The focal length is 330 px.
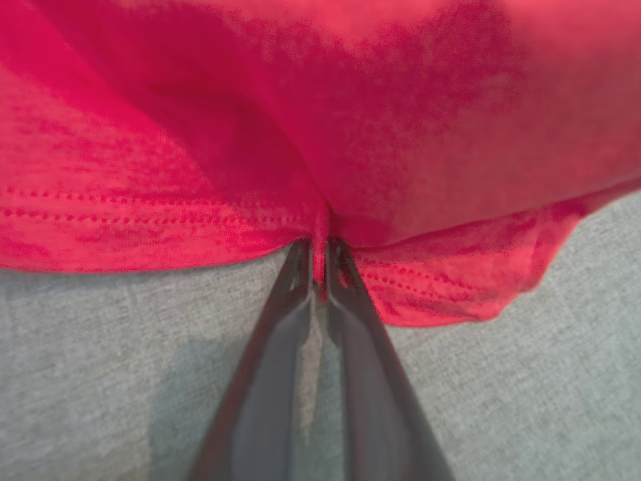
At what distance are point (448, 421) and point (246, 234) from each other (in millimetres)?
75

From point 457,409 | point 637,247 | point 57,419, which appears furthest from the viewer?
point 637,247

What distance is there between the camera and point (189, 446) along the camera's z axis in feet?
0.245

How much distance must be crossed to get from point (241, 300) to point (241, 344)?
0.036 ft

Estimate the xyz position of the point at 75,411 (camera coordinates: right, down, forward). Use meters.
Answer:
(-0.056, 0.039, 0.072)

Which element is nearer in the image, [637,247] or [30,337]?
[30,337]

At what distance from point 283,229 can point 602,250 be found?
11.7cm

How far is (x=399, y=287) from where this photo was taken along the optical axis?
9.7cm

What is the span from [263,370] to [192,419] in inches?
1.21

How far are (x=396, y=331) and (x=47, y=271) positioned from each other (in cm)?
9.5

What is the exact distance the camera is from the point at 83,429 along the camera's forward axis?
2.79 inches

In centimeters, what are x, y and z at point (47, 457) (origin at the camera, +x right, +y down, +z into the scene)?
(-6.1, 4.8, 6.8)

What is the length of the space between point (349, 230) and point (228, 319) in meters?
0.041

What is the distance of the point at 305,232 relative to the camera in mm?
93

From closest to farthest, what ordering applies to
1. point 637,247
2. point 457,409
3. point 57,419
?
point 57,419
point 457,409
point 637,247

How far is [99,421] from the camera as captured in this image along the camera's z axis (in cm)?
7.2

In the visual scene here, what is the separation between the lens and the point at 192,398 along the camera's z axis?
0.255 feet

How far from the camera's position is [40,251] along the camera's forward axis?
0.074 meters

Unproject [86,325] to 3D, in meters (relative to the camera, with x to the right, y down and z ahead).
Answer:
(-0.057, 0.021, 0.077)

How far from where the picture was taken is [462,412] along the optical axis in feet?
0.300

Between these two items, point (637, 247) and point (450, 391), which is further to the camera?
point (637, 247)

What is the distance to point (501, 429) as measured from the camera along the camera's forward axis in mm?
93

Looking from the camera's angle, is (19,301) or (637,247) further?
(637,247)
